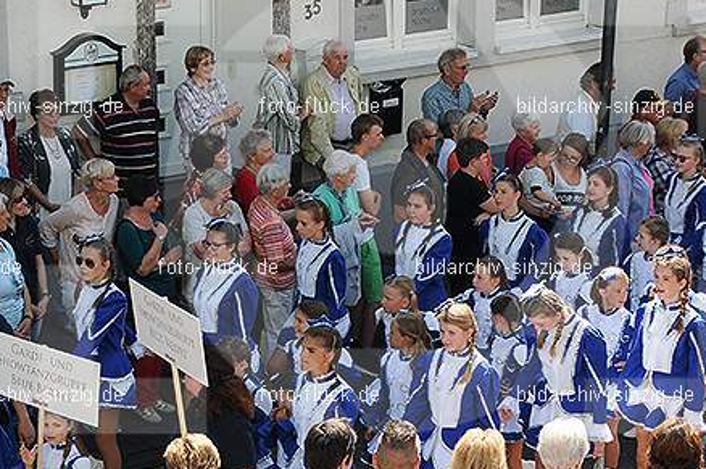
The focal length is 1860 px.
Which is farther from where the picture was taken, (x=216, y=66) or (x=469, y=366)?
(x=216, y=66)

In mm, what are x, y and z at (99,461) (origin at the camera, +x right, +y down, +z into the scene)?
(-1425, 1276, 10452)

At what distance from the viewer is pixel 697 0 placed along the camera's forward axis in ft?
59.3

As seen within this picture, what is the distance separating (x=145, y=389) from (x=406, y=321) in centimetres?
229

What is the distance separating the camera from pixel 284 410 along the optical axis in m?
9.67

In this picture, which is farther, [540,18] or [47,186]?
[540,18]

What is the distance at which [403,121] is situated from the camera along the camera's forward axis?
51.9 ft

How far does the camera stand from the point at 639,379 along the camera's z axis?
397 inches

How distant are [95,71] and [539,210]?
3.45 meters

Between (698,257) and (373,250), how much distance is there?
2.16 metres

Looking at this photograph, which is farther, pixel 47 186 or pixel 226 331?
pixel 47 186

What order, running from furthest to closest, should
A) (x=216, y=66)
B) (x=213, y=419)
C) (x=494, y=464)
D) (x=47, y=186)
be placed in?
(x=216, y=66) → (x=47, y=186) → (x=213, y=419) → (x=494, y=464)

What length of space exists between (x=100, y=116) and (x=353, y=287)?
91.9 inches

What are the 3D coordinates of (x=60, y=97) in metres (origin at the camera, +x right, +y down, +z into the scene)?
(-2.12, -0.99, 13.57)

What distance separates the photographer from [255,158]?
484 inches

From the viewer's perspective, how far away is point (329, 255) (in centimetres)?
1112

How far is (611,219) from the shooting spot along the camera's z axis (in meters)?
11.8

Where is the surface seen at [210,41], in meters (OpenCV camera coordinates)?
(-1.12, -1.53, 14.75)

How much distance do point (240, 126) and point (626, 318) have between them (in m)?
5.18

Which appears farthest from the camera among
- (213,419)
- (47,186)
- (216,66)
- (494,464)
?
(216,66)

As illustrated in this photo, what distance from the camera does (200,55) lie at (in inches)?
525

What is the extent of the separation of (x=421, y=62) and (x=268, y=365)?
6.17m

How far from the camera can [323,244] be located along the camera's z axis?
11158 mm
